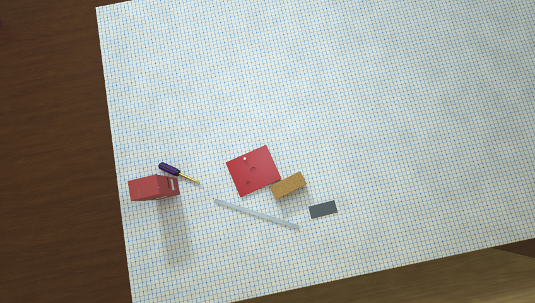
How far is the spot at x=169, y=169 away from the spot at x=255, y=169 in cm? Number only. 23.5
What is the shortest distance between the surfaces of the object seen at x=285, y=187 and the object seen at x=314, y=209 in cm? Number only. 5.6
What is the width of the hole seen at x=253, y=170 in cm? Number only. 1.8
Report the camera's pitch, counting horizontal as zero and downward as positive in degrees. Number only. 81
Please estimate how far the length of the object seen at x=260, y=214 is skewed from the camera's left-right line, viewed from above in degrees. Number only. 17
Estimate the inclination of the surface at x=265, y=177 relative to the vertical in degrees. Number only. 90
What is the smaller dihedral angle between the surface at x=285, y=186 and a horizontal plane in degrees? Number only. 0
